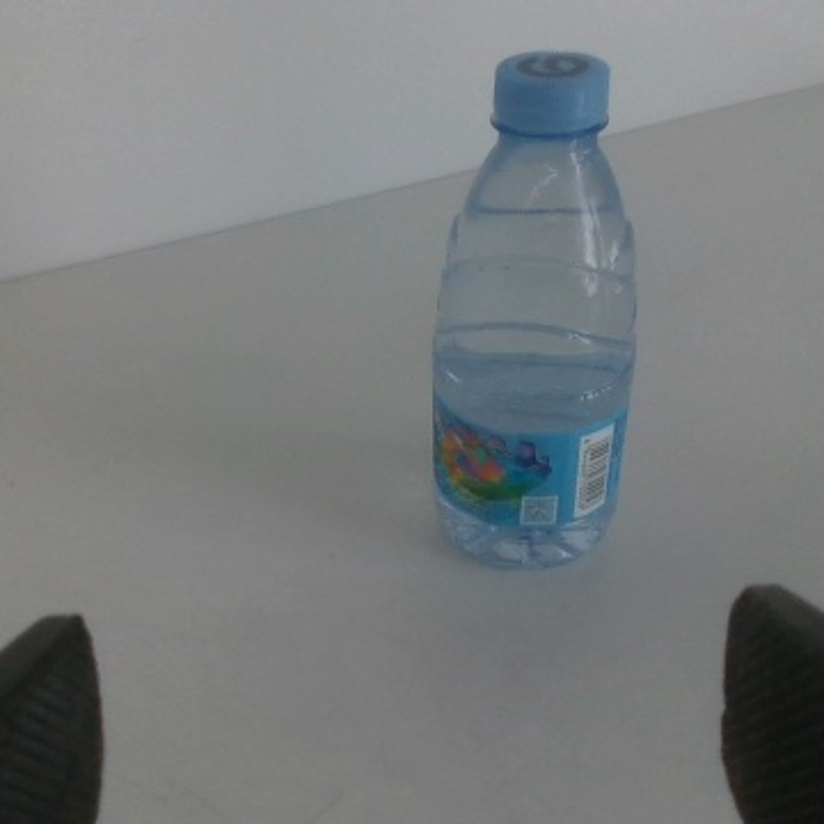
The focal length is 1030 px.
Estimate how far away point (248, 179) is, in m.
0.593
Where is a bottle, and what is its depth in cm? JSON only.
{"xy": [534, 310], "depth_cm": 31.1}
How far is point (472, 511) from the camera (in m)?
0.351
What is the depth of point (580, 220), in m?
0.303
